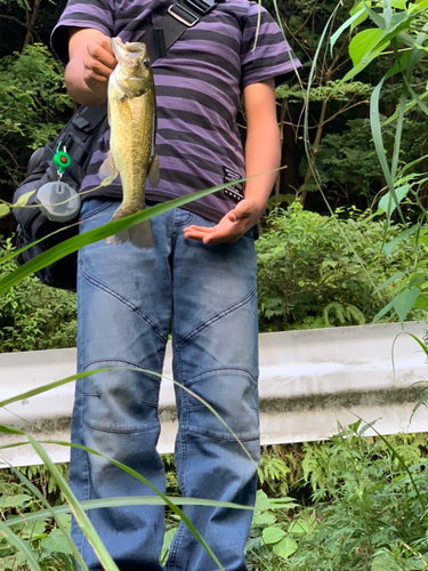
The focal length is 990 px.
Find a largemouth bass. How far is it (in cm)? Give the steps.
Position in the image: (131, 136)
Opposite edges: (129, 42), (134, 243)
Apparent size = √((134 - 129)² + (243 - 42)²) = 201 px
Physical size ≈ 35.0 cm
Distance = focal length · physical size / apparent size = 990 · 35.0 / 201 = 172.4 cm
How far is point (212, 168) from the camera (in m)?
2.031
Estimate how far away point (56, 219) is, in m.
1.977
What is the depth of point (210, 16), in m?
2.130
